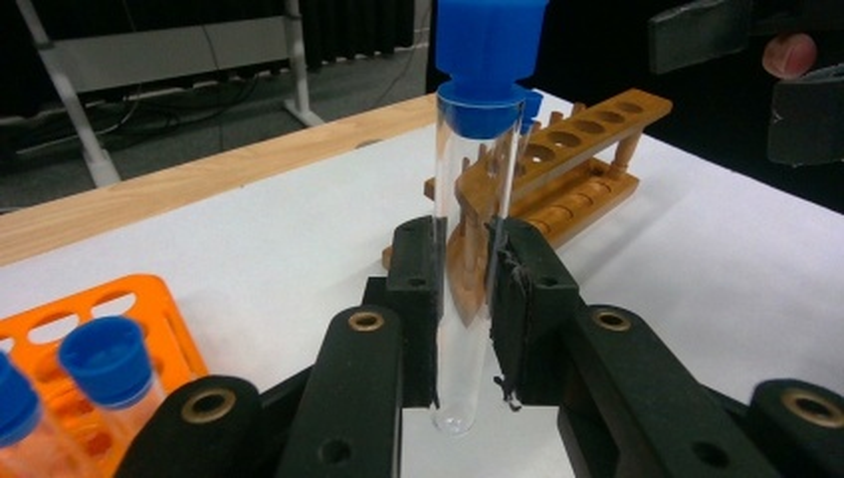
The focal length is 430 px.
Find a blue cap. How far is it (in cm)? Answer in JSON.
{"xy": [104, 357], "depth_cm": 9.8}
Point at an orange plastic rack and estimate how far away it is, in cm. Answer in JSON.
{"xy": [42, 323], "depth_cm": 18.9}
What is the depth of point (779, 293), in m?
0.30
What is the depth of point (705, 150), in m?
0.81
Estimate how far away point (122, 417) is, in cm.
10.8
